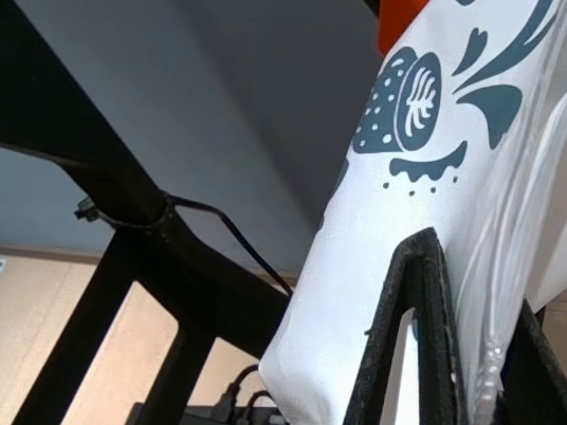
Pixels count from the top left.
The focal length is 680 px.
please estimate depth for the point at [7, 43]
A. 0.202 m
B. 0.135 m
B. 0.135 m

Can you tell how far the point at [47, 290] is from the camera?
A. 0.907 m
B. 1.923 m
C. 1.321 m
B. 1.923 m

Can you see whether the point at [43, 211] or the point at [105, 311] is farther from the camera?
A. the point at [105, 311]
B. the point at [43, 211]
B. the point at [43, 211]

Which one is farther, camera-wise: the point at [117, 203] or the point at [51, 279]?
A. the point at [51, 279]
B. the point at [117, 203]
A. the point at [51, 279]

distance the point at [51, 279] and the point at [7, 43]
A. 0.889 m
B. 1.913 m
B. 1.913 m

